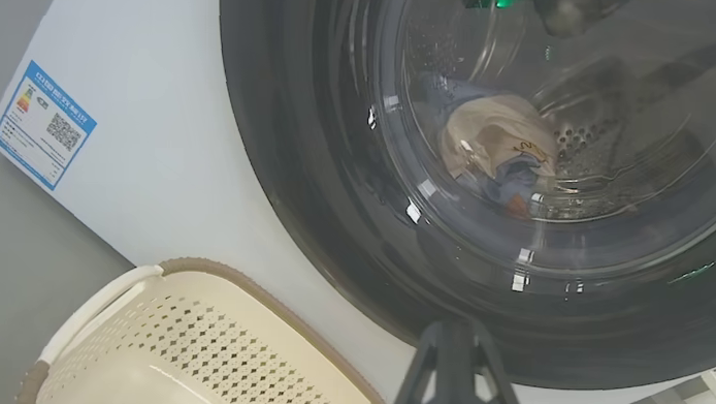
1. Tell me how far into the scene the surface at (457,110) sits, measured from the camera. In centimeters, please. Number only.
46.8
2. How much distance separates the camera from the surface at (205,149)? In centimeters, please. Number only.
47.5
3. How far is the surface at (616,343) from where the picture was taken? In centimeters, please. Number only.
37.8
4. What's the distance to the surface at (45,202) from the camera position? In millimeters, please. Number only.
579
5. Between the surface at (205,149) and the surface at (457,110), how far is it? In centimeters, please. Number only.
22.1
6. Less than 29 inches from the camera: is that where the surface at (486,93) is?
yes
